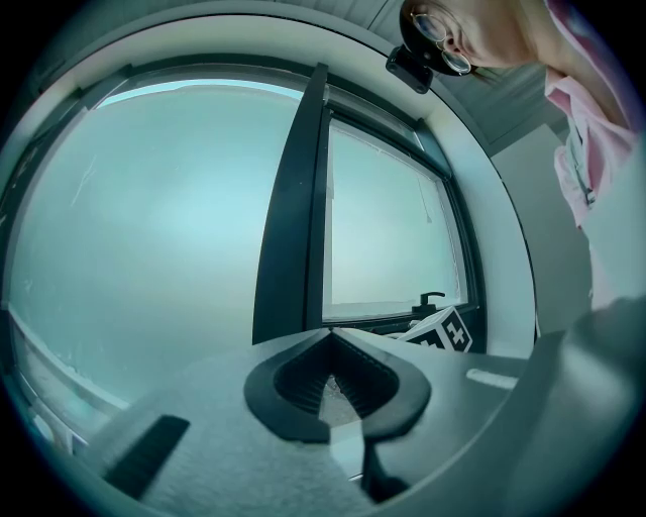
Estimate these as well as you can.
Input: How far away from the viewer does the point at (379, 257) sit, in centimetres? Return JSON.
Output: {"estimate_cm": 46.7}
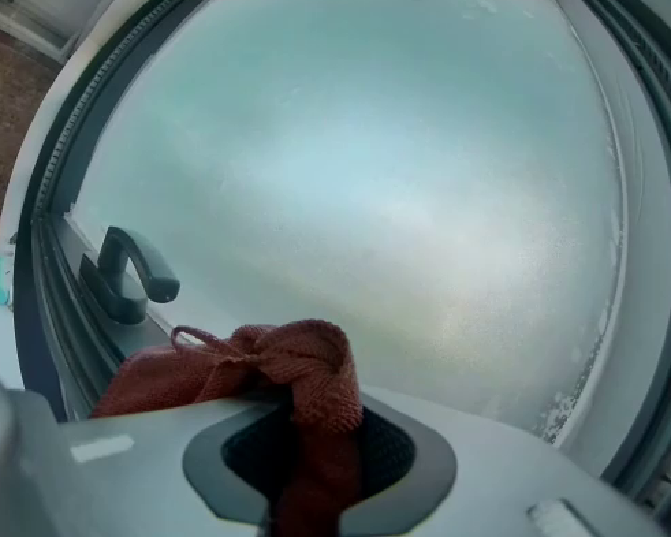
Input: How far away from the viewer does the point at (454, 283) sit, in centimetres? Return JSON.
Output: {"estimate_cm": 10.4}
